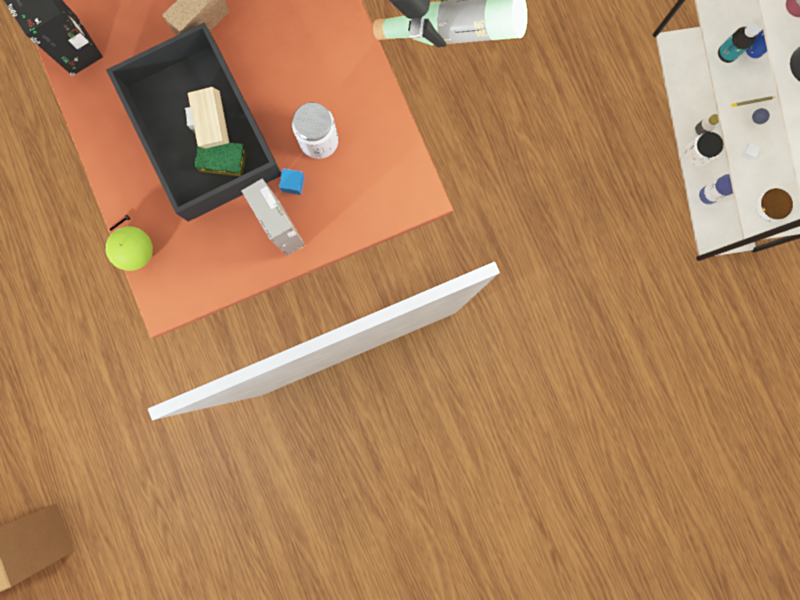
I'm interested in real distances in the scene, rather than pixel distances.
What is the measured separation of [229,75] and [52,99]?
4.074ft

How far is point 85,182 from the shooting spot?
2.209 meters

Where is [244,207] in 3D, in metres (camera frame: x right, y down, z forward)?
(-0.296, -0.176, 1.349)

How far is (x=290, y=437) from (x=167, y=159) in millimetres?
1046

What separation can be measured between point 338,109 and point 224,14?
291 millimetres

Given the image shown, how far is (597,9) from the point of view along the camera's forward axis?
226.0 cm

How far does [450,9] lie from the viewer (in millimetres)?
1016

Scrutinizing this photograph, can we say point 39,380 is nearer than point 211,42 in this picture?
No

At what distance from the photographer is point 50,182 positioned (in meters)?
2.209

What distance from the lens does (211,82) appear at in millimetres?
1368

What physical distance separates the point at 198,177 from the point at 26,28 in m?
0.368

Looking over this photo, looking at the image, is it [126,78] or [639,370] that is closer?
[126,78]

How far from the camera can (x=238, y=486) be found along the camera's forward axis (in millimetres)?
2125

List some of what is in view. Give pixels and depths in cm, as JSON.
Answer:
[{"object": "box", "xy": [273, 217], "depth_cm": 116.4}, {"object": "jar", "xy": [315, 130], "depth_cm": 124.6}]

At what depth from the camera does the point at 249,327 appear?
85.35 inches

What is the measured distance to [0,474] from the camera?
2128 millimetres

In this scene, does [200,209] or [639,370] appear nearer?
[200,209]

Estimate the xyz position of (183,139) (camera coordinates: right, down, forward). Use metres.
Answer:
(-0.415, -0.308, 1.358)
